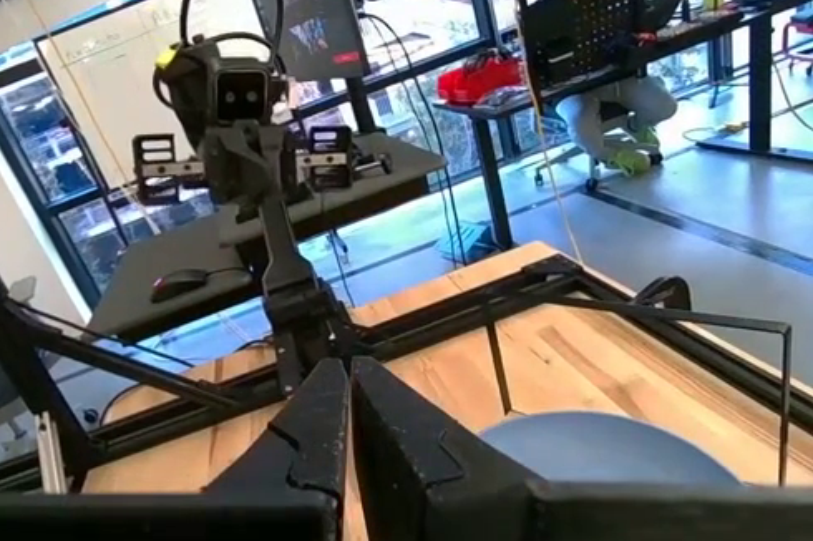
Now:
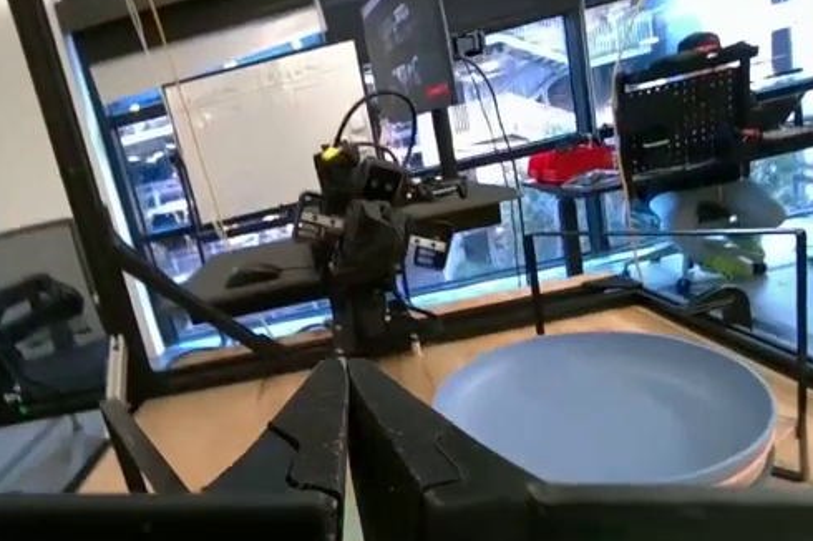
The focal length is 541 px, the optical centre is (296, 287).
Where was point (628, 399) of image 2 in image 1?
hidden
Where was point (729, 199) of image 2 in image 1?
[626, 96]
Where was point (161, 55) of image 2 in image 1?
[22, 3]
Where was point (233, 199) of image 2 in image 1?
hidden
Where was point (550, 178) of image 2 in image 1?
[461, 99]
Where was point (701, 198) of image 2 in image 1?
[602, 98]
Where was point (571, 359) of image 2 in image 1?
[549, 449]
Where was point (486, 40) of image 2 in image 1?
out of view
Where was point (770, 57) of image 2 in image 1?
out of view
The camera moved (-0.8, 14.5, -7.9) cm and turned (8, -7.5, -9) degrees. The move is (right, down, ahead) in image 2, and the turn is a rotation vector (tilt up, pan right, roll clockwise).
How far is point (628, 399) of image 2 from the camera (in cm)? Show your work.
Same point in image 1: hidden, so can't triangulate
Depth by eye: about 38.4 cm
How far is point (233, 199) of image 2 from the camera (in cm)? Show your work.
Same point in image 1: hidden, so can't triangulate
Depth by eye: about 338.4 cm
